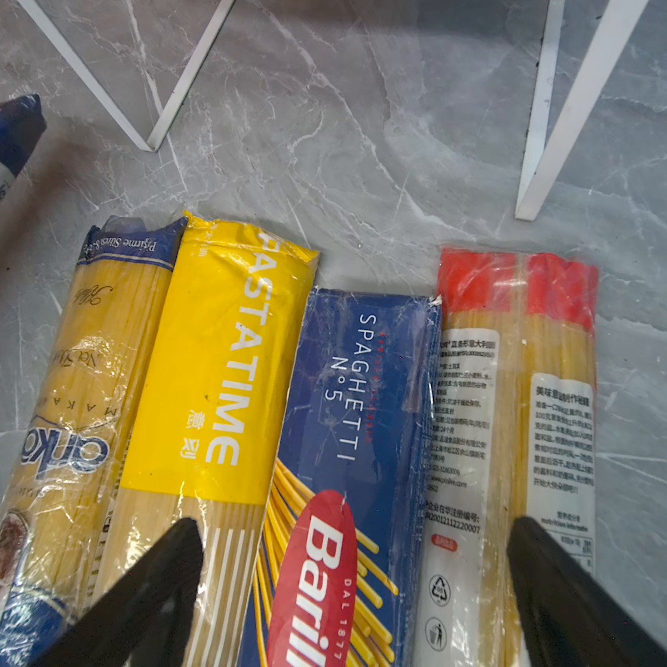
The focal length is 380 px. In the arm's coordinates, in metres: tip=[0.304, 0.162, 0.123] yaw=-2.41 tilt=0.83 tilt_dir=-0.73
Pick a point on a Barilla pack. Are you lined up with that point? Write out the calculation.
Barilla pack: pixel (347, 462)
Spot straight below the gripper: (375, 511)
Gap right in the picture ≈ -0.013 m
Gap up in the picture ≈ 0.018 m
Picture right, in the arm's axes = (cos(yaw), sin(yaw)) = (cos(-2.41), sin(-2.41)) = (-0.744, -0.668)
Picture up, in the arm's axes = (-sin(yaw), cos(yaw)) = (0.668, -0.744)
Move = gap right × picture right + gap up × picture up = -0.013 × (-0.744, -0.668) + 0.018 × (0.668, -0.744) = (0.022, -0.005) m
Goal = tip + move = (0.304, 0.162) + (0.022, -0.005) = (0.326, 0.157) m
Length of the move = √(0.022² + (-0.005)²) = 0.023 m
Lined up (within 0.02 m)? 0.023 ≥ 0.02, so no
